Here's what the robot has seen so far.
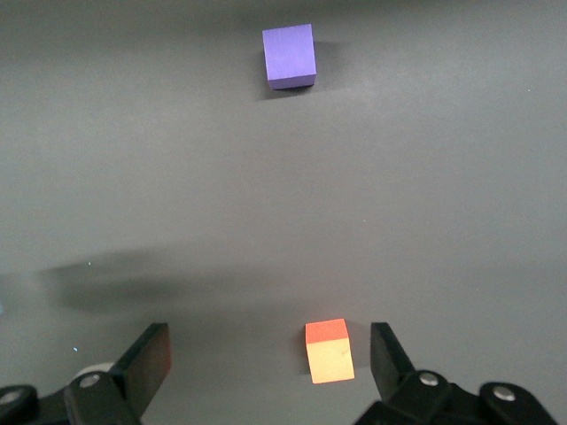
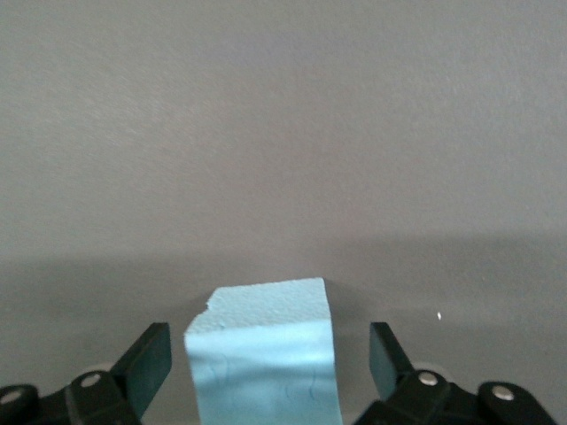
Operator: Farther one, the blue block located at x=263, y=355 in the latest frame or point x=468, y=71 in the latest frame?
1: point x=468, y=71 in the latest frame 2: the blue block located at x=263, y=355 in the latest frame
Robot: 1: point x=468, y=71 in the latest frame
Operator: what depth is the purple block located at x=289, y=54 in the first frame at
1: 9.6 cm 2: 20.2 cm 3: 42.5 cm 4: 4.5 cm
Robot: 3: 42.5 cm
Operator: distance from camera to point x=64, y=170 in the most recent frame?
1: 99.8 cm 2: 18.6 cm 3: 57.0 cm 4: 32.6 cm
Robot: 2: 18.6 cm
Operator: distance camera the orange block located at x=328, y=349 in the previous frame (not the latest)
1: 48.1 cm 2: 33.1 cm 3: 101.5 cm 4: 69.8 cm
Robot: 1: 48.1 cm
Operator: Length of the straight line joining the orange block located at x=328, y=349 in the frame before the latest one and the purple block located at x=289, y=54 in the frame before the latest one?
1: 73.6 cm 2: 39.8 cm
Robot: 2: 39.8 cm
